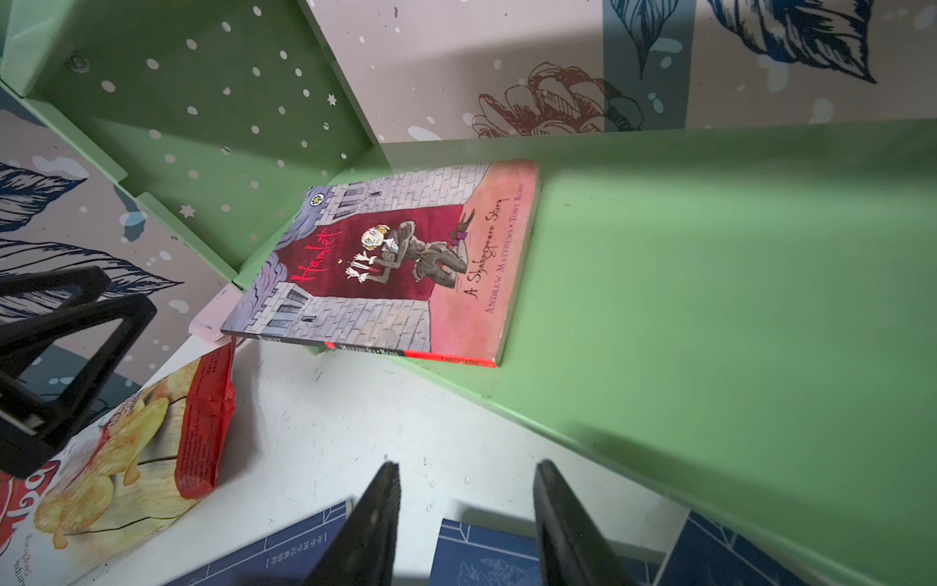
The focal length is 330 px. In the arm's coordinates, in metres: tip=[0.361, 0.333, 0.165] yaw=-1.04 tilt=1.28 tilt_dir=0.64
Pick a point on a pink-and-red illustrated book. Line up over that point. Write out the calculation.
Pink-and-red illustrated book: at (395, 262)
Where the gripper would land: (491, 502)
Gap right in the image ≈ -0.051 m
Gap up in the image ≈ 0.120 m
Image right, in the arm's axes = (cos(yaw), sin(yaw)) = (cos(-1.04), sin(-1.04)) = (0.506, -0.862)
Image up, in the arm's axes = (-sin(yaw), cos(yaw)) = (0.862, 0.506)
Move = gap right × image right + gap up × image up = -0.051 × (0.506, -0.862) + 0.120 × (0.862, 0.506) = (0.078, 0.105) m
Target = tip + move = (0.361, 0.333) + (0.078, 0.105) = (0.439, 0.438) m
Distance to move = √(0.078² + 0.105²) = 0.131 m
Lined up already (within 0.02 m)? 0.131 ≥ 0.02, so no
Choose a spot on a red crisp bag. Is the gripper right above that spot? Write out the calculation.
Red crisp bag: at (125, 442)
Where the gripper would land: (491, 502)
Gap right in the image ≈ -0.364 m
Gap up in the image ≈ 0.089 m
Image right, in the arm's axes = (cos(yaw), sin(yaw)) = (cos(-1.04), sin(-1.04)) = (0.506, -0.862)
Image up, in the arm's axes = (-sin(yaw), cos(yaw)) = (0.862, 0.506)
Move = gap right × image right + gap up × image up = -0.364 × (0.506, -0.862) + 0.089 × (0.862, 0.506) = (-0.107, 0.359) m
Target = tip + move = (0.361, 0.333) + (-0.107, 0.359) = (0.254, 0.692) m
Distance to move = √((-0.107)² + 0.359²) = 0.375 m
Lined up (within 0.02 m)? 0.375 ≥ 0.02, so no
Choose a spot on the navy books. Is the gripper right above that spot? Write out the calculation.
Navy books: at (487, 552)
Where the gripper would land: (491, 502)
Gap right in the image ≈ -0.032 m
Gap up in the image ≈ 0.005 m (measured parallel to the ground, though from here the point appears below the landing spot)
Image right, in the arm's axes = (cos(yaw), sin(yaw)) = (cos(-1.04), sin(-1.04)) = (0.506, -0.862)
Image up, in the arm's axes = (-sin(yaw), cos(yaw)) = (0.862, 0.506)
Move = gap right × image right + gap up × image up = -0.032 × (0.506, -0.862) + 0.005 × (0.862, 0.506) = (-0.012, 0.030) m
Target = tip + move = (0.361, 0.333) + (-0.012, 0.030) = (0.349, 0.363) m
Distance to move = √((-0.012)² + 0.030²) = 0.032 m
Lined up (within 0.02 m)? 0.032 ≥ 0.02, so no
